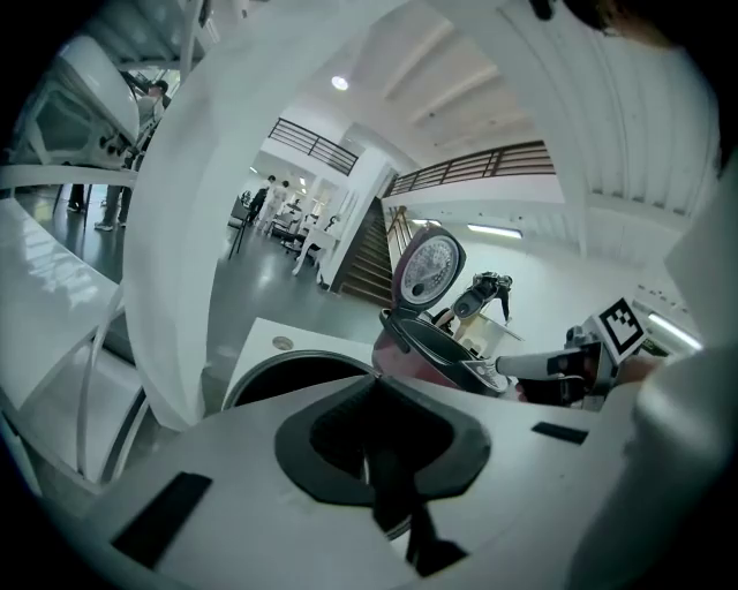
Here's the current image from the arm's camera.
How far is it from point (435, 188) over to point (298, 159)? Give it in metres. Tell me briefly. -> Going straight from point (435, 188) to point (298, 159) covers 4.03 m.
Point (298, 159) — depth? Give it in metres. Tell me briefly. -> From the lens, point (298, 159) is about 4.17 m away.
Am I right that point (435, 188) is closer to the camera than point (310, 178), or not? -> Yes.
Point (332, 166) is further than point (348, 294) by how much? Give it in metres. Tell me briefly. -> Behind point (348, 294), at a greater camera distance, sits point (332, 166), by 1.67 m.
